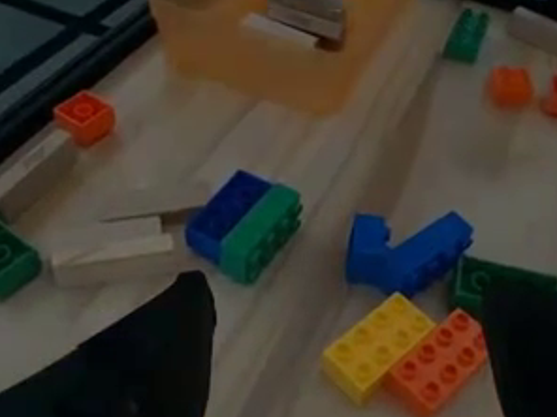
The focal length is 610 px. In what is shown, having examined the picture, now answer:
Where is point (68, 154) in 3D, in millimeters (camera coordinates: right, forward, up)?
(-152, 448, 39)

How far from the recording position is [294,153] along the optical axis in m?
0.477

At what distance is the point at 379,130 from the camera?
0.502m

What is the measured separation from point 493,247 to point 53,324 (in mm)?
293

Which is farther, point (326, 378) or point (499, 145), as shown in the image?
point (499, 145)

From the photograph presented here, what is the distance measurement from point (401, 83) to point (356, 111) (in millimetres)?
62

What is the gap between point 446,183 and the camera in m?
0.462

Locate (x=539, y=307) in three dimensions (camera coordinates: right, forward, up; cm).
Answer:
(3.9, 9.0, -1.5)

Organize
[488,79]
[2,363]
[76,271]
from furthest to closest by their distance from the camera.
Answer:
[488,79] → [76,271] → [2,363]

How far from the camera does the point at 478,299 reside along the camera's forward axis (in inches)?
14.28

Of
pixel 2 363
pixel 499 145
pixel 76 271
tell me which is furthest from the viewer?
pixel 499 145

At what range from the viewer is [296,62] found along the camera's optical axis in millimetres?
479

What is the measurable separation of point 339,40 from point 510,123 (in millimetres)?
171

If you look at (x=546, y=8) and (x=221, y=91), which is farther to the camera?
(x=546, y=8)

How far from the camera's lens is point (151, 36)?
57.9 cm

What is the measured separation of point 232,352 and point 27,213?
7.05 inches

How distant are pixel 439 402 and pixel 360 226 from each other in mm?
118

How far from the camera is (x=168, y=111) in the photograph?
504 mm

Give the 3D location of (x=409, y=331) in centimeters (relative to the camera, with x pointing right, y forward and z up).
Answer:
(7.6, 34.9, -7.1)

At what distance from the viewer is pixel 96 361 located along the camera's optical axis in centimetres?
7.2

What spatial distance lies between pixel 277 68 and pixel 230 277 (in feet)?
0.616

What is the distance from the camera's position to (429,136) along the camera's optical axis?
1.637 ft

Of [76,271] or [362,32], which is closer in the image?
[76,271]
